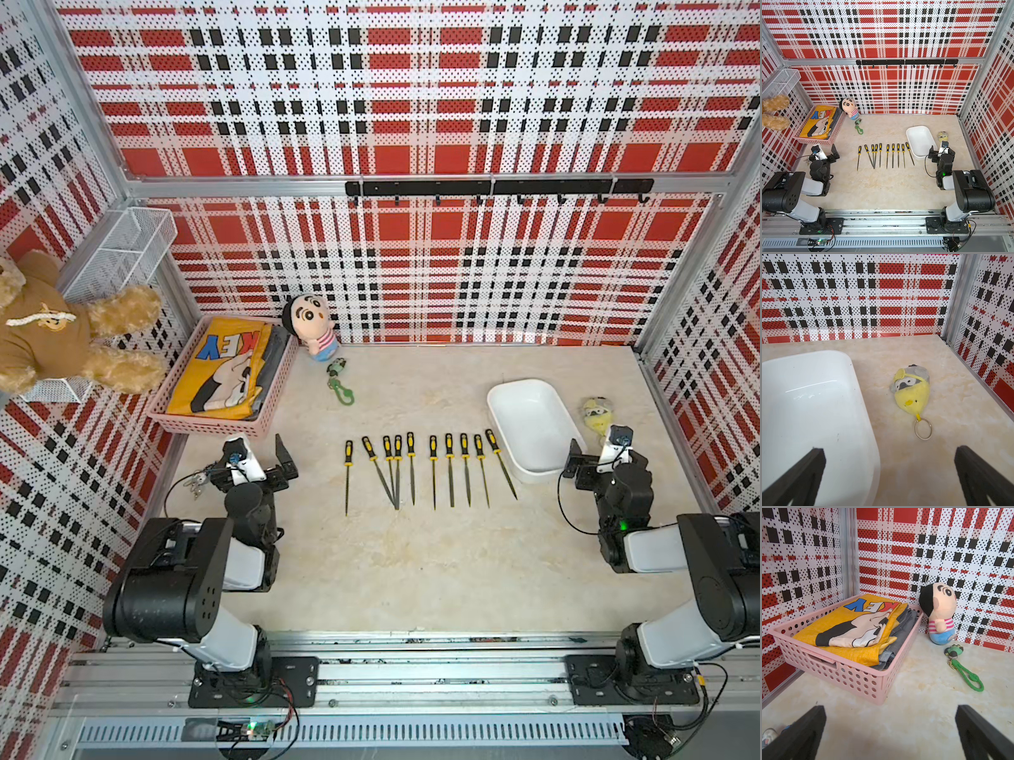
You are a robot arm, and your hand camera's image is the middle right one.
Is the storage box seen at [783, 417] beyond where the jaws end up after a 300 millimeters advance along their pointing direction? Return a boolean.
false
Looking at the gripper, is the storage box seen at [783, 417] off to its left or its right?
left
